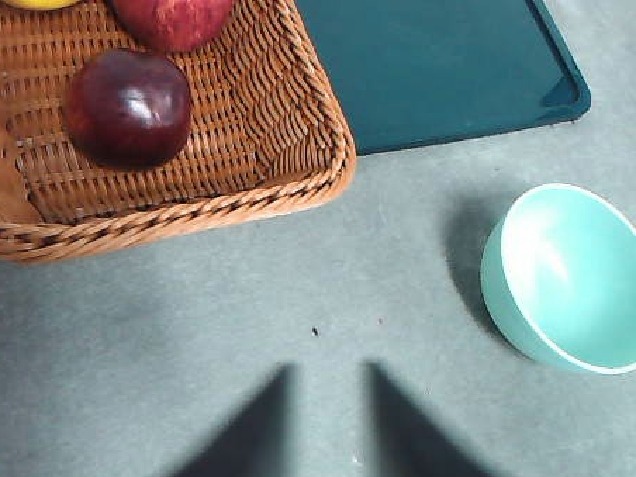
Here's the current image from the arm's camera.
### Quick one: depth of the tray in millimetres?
492

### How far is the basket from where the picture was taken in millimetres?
364

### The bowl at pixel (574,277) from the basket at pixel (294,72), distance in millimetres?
248

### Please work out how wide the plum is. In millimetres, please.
63

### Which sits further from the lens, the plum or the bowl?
bowl

